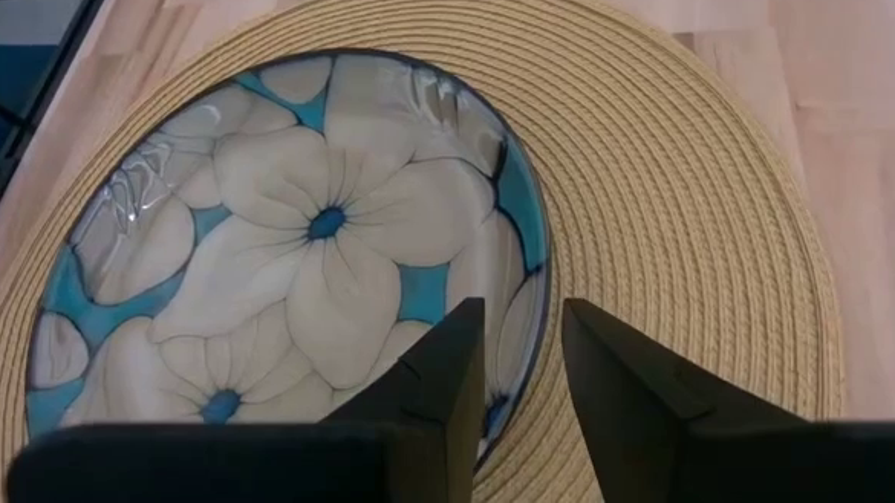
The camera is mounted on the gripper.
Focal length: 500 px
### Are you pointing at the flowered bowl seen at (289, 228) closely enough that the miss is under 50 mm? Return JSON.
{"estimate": false}

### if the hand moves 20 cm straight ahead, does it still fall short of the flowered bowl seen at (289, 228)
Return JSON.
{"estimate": false}

